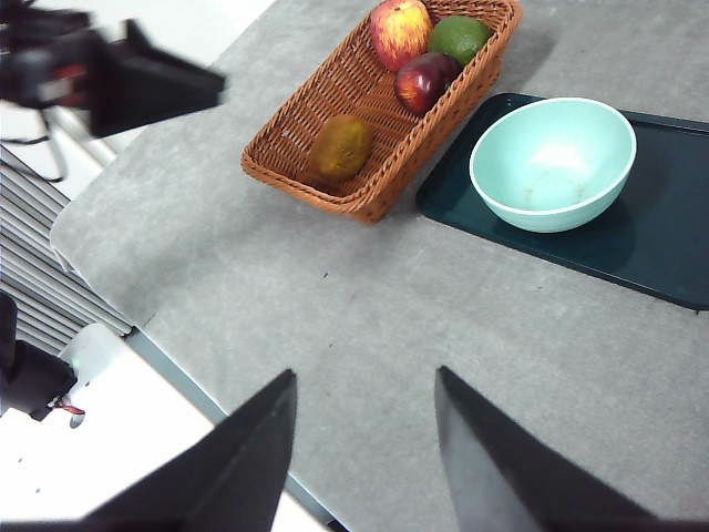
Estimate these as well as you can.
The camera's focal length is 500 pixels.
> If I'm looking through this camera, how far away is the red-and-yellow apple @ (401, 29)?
approx. 536 millimeters
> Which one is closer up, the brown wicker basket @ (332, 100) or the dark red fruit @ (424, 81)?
the dark red fruit
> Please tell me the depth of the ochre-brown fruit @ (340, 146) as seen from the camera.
approx. 493 millimeters
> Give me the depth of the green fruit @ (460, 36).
approx. 502 millimeters
